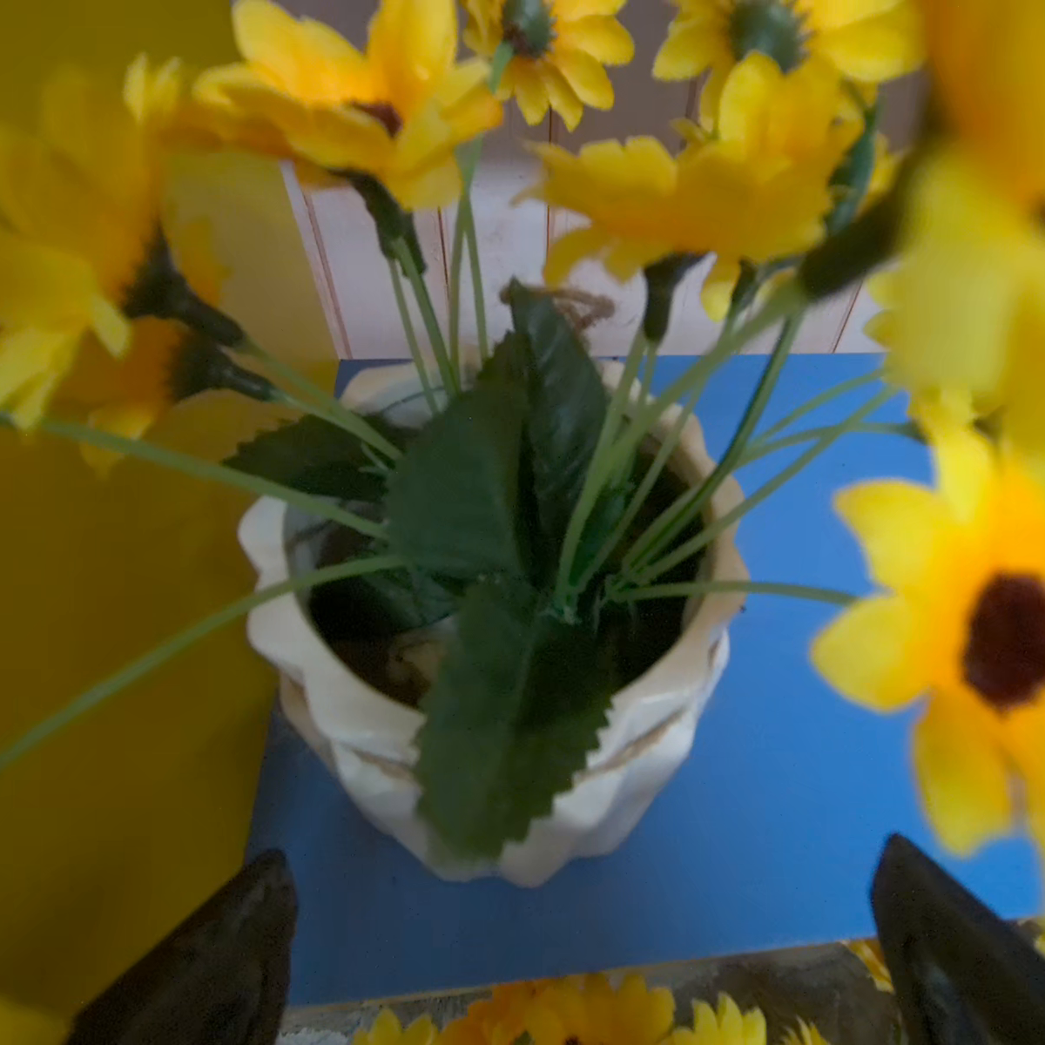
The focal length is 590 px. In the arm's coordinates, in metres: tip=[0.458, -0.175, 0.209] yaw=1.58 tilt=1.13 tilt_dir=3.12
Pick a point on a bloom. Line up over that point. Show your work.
Bloom: at (566, 37)
Going straight down, the gripper lands at: (570, 911)
Error right in the image ≈ -0.008 m
Error up in the image ≈ 0.129 m
Image right, in the arm's axes = (cos(yaw), sin(yaw)) = (cos(1.58), sin(1.58)) = (-0.009, 1.000)
Image up, in the arm's axes = (-sin(yaw), cos(yaw)) = (-1.000, -0.009)
Move = error right × image right + error up × image up = -0.008 × (-0.009, 1.000) + 0.129 × (-1.000, -0.009) = (-0.129, -0.009) m
Goal = tip + move = (0.458, -0.175) + (-0.129, -0.009) = (0.329, -0.184) m
Distance to move = √((-0.129)² + (-0.009)²) = 0.129 m
Lined up before moving (within 0.02 m)? 0.129 ≥ 0.02, so no
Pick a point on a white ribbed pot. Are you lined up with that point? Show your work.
White ribbed pot: at (351, 724)
Going straight down, the gripper lands at: (570, 911)
Error right in the image ≈ -0.033 m
Error up in the image ≈ 0.011 m
Image right, in the arm's axes = (cos(yaw), sin(yaw)) = (cos(1.58), sin(1.58)) = (-0.009, 1.000)
Image up, in the arm's axes = (-sin(yaw), cos(yaw)) = (-1.000, -0.009)
Move = error right × image right + error up × image up = -0.033 × (-0.009, 1.000) + 0.011 × (-1.000, -0.009) = (-0.011, -0.033) m
Goal = tip + move = (0.458, -0.175) + (-0.011, -0.033) = (0.447, -0.208) m
Distance to move = √((-0.011)² + (-0.033)²) = 0.035 m
Lined up (within 0.02 m)? 0.035 ≥ 0.02, so no
